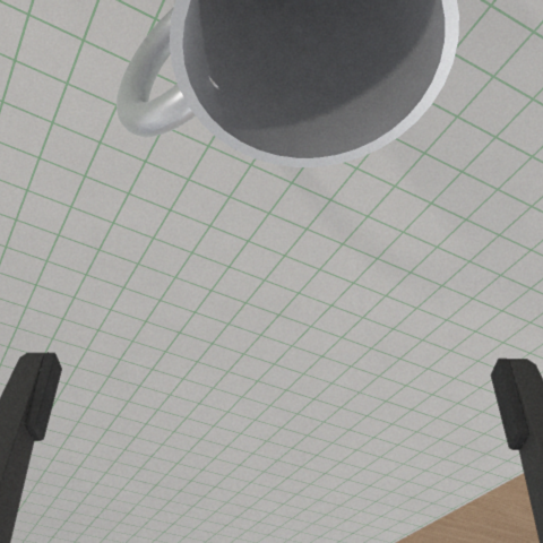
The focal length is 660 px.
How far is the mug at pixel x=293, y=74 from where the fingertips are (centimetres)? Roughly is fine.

around 11 cm

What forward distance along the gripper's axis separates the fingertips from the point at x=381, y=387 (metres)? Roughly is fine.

around 0.16 m

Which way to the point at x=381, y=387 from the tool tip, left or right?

right

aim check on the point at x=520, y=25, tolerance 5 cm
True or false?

false

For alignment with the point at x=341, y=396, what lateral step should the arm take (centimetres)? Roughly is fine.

right: 5 cm

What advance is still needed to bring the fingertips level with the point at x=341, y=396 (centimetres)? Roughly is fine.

around 16 cm

